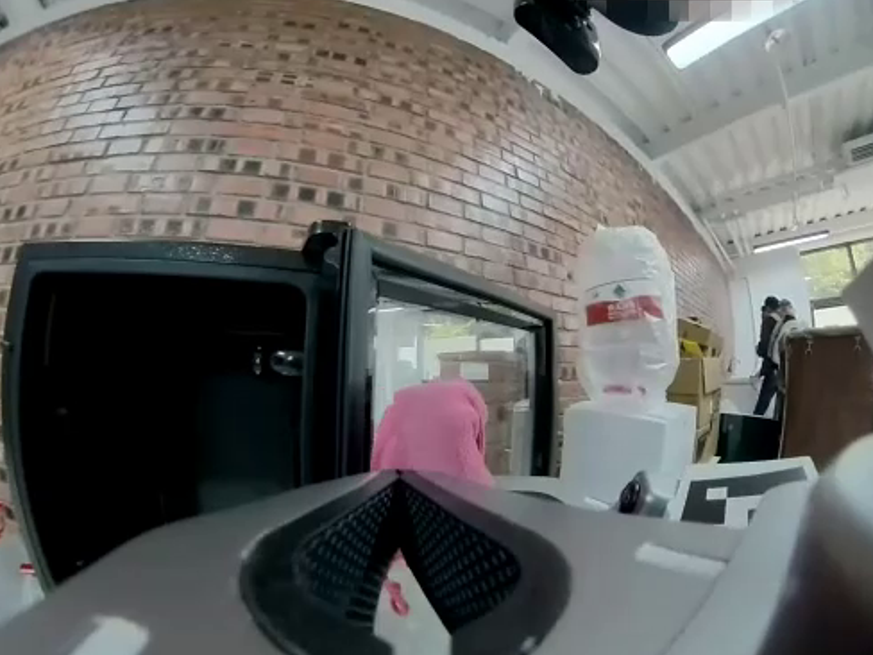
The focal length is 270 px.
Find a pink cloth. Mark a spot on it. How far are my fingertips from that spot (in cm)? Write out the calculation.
Where the fingertips would meet: at (418, 465), depth ≈ 11.0 cm
Pink cloth: at (432, 428), depth ≈ 13.5 cm
Forward = object depth - fingertip depth = 13.5 - 11.0 = 2.5 cm
Right of the fingertips ≈ 0.9 cm
Down from the fingertips ≈ -0.8 cm
Distance = √(forward² + right² + down²) = √(2.5² + 0.9² + (-0.8)²) = 2.8 cm
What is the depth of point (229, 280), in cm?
21.3
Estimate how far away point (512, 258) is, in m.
0.817
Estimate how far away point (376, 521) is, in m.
0.090
